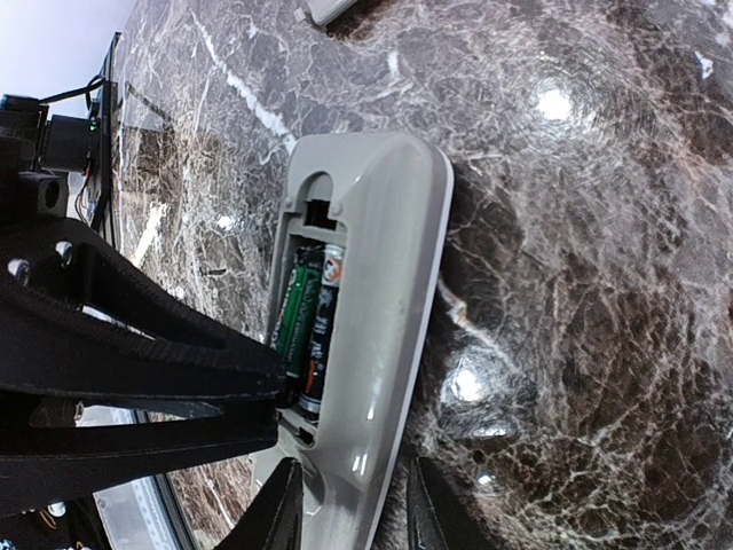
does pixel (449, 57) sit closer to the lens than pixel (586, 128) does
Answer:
no
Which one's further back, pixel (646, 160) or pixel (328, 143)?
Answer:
pixel (328, 143)
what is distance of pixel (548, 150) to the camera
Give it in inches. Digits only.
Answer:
2.9
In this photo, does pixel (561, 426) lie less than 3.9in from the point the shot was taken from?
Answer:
yes
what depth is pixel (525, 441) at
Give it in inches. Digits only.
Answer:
3.1
